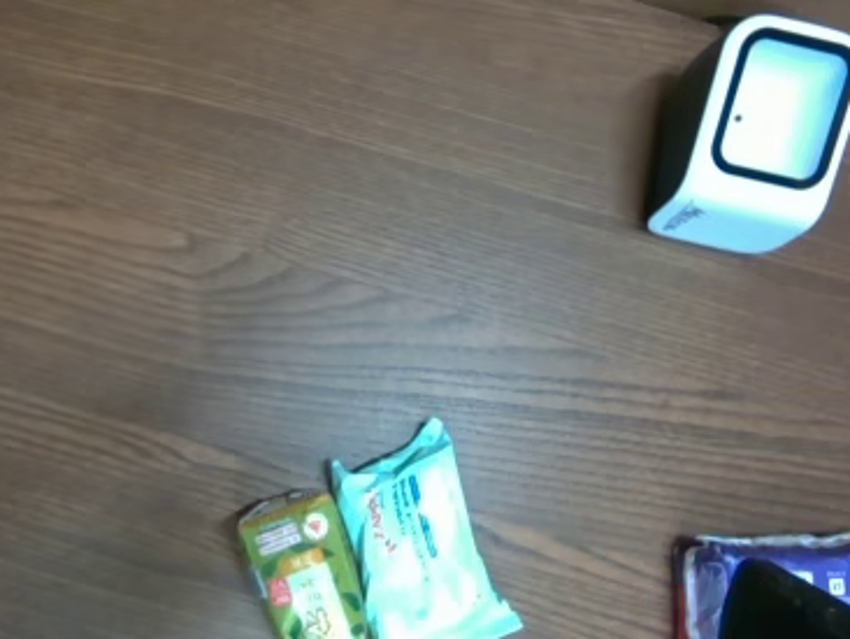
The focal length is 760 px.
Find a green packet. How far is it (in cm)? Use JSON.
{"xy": [291, 528], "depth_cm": 41.5}
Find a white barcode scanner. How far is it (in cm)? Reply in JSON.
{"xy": [765, 96], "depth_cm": 43.8}
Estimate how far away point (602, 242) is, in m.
0.500
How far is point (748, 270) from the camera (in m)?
0.506
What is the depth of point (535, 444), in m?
0.475
